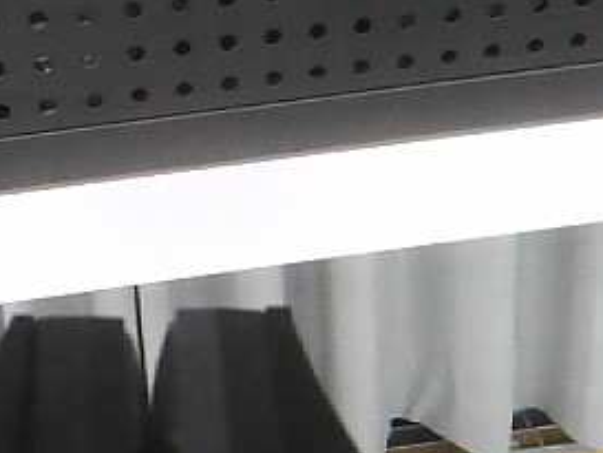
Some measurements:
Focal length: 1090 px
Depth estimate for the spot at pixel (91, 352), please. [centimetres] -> 10.6 centimetres.
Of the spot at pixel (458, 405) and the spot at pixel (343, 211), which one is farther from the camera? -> The spot at pixel (458, 405).
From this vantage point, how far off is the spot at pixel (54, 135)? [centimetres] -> 36.4 centimetres.
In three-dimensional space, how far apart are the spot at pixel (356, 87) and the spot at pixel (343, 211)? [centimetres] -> 4.4 centimetres.
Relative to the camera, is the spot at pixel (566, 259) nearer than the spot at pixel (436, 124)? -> No.
